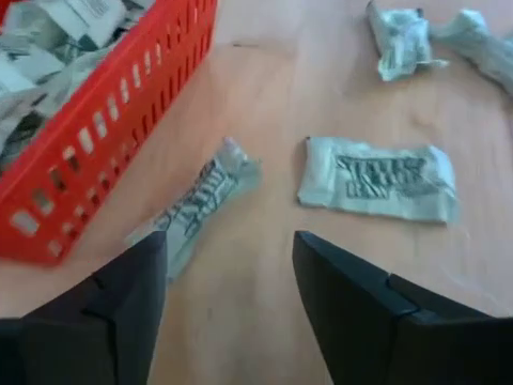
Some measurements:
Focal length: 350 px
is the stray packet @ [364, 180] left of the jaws no
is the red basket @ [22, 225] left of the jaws yes
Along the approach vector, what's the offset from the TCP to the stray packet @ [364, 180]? The remaining forward travel before the fingers are even with the stray packet @ [364, 180] is 1.0in.
